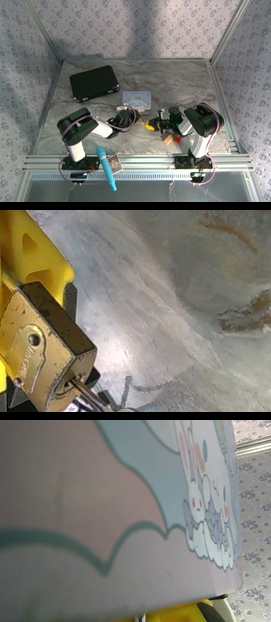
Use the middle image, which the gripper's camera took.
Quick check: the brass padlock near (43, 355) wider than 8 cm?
no
